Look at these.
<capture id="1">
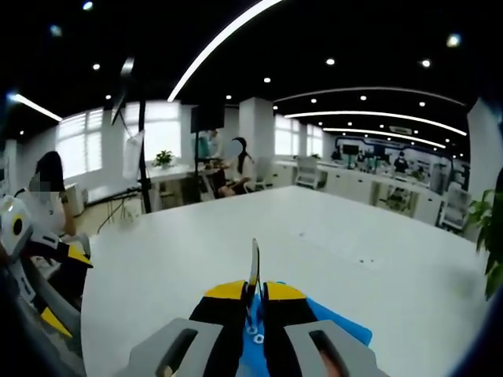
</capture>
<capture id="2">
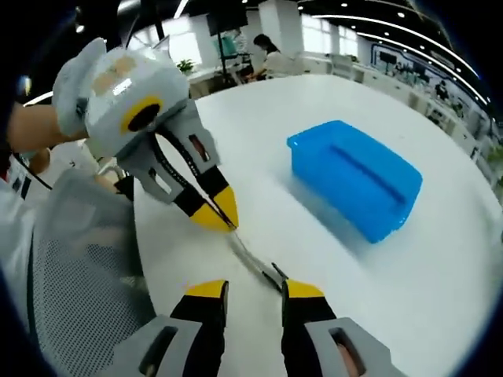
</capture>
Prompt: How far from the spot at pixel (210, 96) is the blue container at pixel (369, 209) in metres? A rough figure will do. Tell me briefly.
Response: Roughly 0.7 meters.

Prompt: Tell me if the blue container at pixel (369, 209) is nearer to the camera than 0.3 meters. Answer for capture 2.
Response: Yes.

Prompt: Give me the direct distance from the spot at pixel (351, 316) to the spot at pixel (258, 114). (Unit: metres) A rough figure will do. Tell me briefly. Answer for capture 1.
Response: approx 4.5 meters

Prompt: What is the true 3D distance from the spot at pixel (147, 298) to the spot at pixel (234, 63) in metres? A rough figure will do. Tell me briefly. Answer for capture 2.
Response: ~2.5 meters

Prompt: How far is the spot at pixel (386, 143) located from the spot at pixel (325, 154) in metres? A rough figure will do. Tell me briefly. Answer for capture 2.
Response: Estimated: 0.2 meters.

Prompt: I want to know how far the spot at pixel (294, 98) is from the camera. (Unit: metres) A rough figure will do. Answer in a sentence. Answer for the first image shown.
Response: I'd say 4.0 meters.

